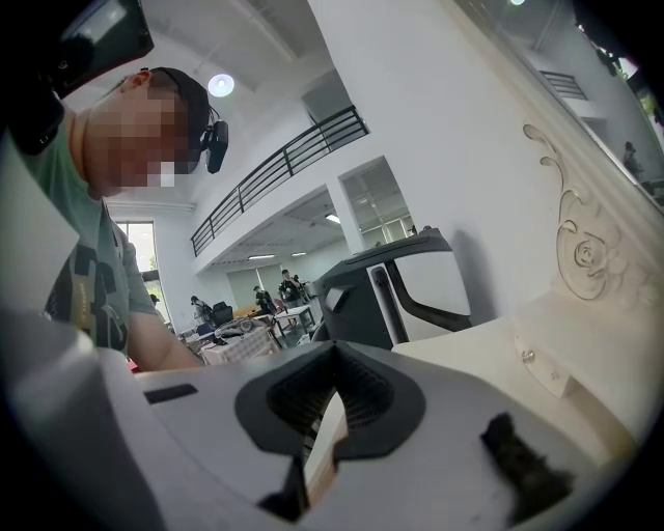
The distance from the camera to pixel 198,257 comes out to 417 cm.
From the camera's viewpoint, the closer of pixel 396,233 and pixel 334,120 is pixel 334,120.
Measured from the camera, pixel 405,263 is 55 cm away.
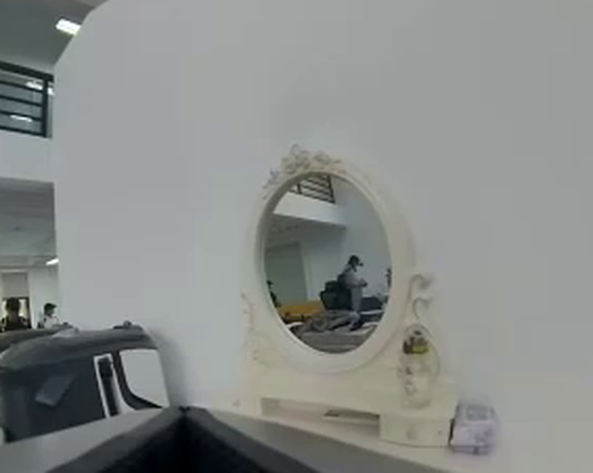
The distance from the camera to pixel 390,222 comes out to 90 cm.
From the camera's viewpoint, the closer of pixel 13,130 and pixel 198,335 is pixel 198,335.
Measured from the camera, pixel 256,329 is 111 cm away.
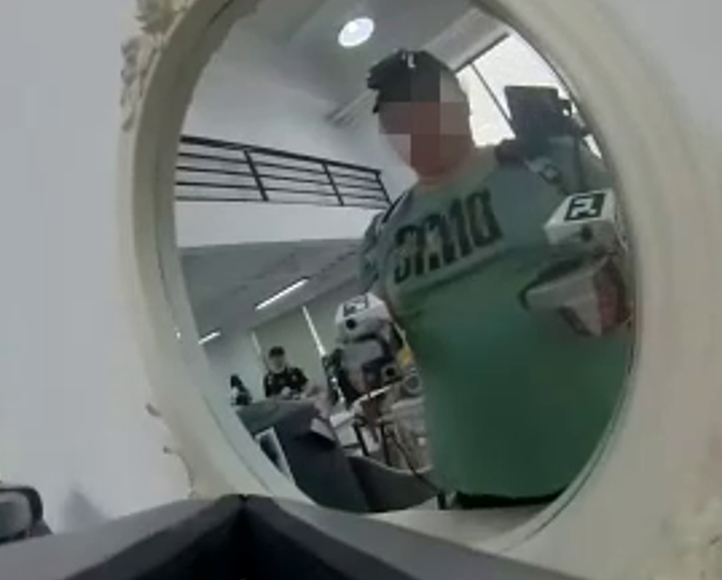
The distance from the camera to pixel 245,481 comes out to 42 cm.
From the camera's viewpoint, the closer of pixel 65,114 and pixel 581,516 is pixel 581,516.
Measured from the camera, pixel 562,559 is 26 cm away.
